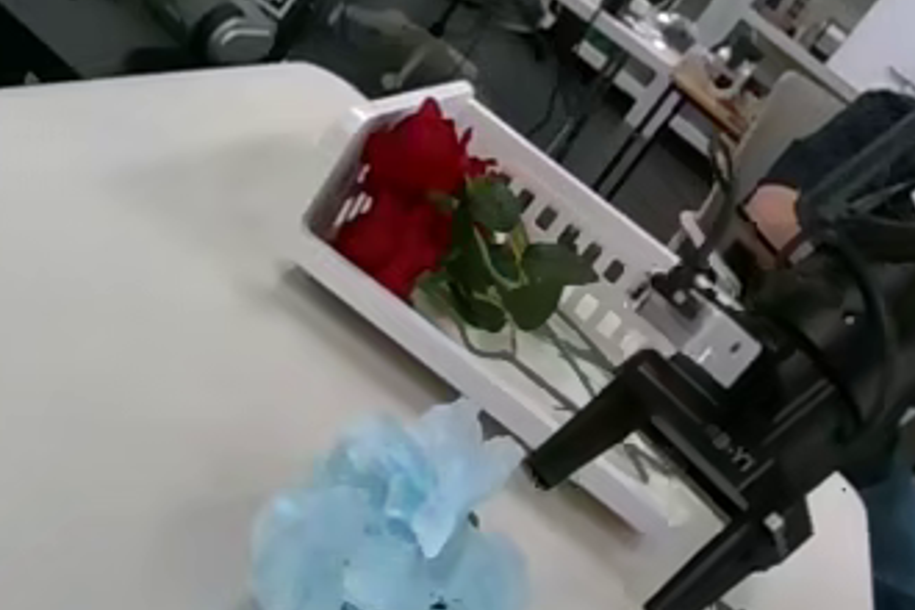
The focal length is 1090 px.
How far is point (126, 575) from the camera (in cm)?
45.9
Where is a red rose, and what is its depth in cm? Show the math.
Position in the image: (397, 245)
Opposite edges: (368, 275), (425, 200)
Apparent size = sqrt((425 - 368)**2 + (275 - 200)**2) = 94 px
True size ~ 6.5 cm
Depth = focal length * true size / apparent size = 1090 * 6.5 / 94 = 75.4 cm
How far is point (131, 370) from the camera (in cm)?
56.7
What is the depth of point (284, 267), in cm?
75.1
